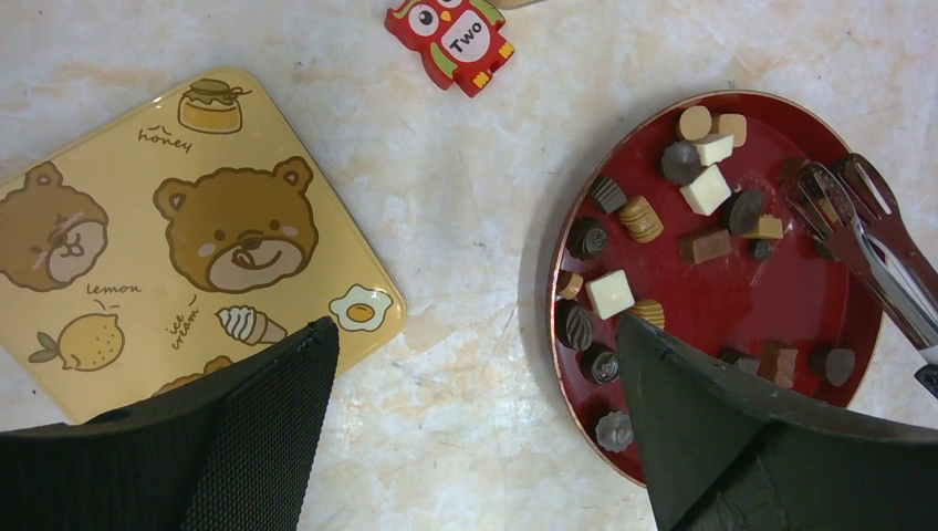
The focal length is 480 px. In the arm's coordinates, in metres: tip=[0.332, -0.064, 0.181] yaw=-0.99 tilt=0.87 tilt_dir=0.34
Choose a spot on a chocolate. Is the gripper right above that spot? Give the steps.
Chocolate: pixel (587, 240)
Spot straight below the gripper: (404, 285)
Error right in the picture ≈ 0.118 m
Error up in the picture ≈ 0.031 m
Picture right, in the arm's axes = (cos(yaw), sin(yaw)) = (cos(-0.99), sin(-0.99)) = (0.549, -0.836)
Picture up, in the arm's axes = (-sin(yaw), cos(yaw)) = (0.836, 0.549)
Move = error right × picture right + error up × picture up = 0.118 × (0.549, -0.836) + 0.031 × (0.836, 0.549) = (0.091, -0.082) m
New position = tip + move = (0.332, -0.064) + (0.091, -0.082) = (0.423, -0.146) m
Length of the move = √(0.091² + (-0.082)²) = 0.122 m
Lined up (within 0.02 m)? 0.122 ≥ 0.02, so no
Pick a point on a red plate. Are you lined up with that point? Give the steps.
Red plate: pixel (740, 303)
Spot straight below the gripper: (404, 285)
Error right in the picture ≈ 0.266 m
Error up in the picture ≈ -0.018 m
Picture right, in the arm's axes = (cos(yaw), sin(yaw)) = (cos(-0.99), sin(-0.99)) = (0.549, -0.836)
Picture up, in the arm's axes = (-sin(yaw), cos(yaw)) = (0.836, 0.549)
Move = error right × picture right + error up × picture up = 0.266 × (0.549, -0.836) + (-0.018) × (0.836, 0.549) = (0.131, -0.232) m
New position = tip + move = (0.332, -0.064) + (0.131, -0.232) = (0.463, -0.296) m
Length of the move = √(0.131² + (-0.232)²) = 0.266 m
Lined up (within 0.02 m)? 0.266 ≥ 0.02, so no
